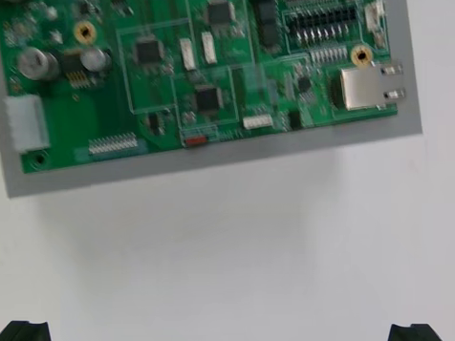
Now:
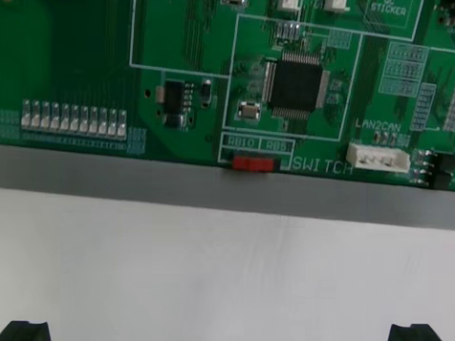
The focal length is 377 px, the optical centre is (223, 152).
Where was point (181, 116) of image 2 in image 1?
[159, 128]
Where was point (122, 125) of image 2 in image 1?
[134, 140]
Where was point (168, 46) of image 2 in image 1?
[145, 98]
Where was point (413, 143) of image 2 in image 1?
[275, 110]
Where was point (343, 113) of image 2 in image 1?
[234, 105]
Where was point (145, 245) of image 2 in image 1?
[194, 264]
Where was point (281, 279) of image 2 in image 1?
[306, 267]
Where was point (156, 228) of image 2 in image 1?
[198, 248]
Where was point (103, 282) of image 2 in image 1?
[170, 302]
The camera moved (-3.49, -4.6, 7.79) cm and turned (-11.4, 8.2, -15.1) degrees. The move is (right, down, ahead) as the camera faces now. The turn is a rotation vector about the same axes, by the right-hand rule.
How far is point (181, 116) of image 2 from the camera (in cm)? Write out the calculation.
Same point in image 1: (159, 128)
Lens distortion: small
With the camera's turn undone = (159, 128) rotated by (11.4, -8.2, 15.1) degrees = (118, 24)
Disparity in y = 24 - 116 = -92 px
Pixels from centre = 24 - 152 = -128 px
Depth = (focal length · move down - pixels from centre · move ahead) / disparity = (377 · (-4.6) - (-128) · 7.79) / (-92) = (-1734.2 - (-997.12)) / (-92) = -737.08 / (-92) = 8.0 cm
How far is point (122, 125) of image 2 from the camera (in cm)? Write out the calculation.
Same point in image 1: (134, 140)
Lens distortion: small
With the camera's turn undone = (134, 140) rotated by (11.4, -8.2, 15.1) degrees = (88, 29)
Disparity in y = 29 - 125 = -96 px
Pixels from centre = 29 - 152 = -123 px
Depth = (focal length · move down - pixels from centre · move ahead) / disparity = (377 · (-4.6) - (-123) · 7.79) / (-96) = (-1734.2 - (-958.17)) / (-96) = -776.03 / (-96) = 8.1 cm
